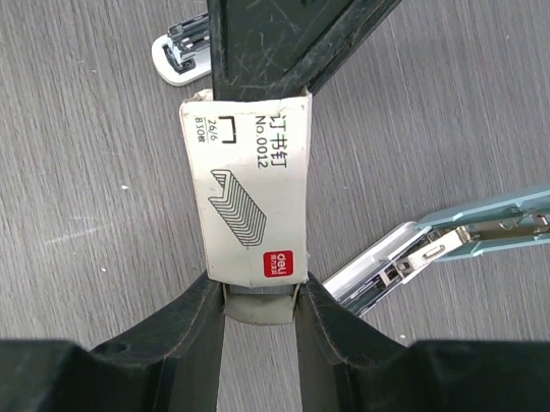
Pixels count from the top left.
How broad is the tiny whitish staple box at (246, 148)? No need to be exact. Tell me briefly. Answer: 0.03 m or so.
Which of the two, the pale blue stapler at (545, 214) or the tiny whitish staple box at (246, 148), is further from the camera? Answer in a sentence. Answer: My answer is the pale blue stapler.
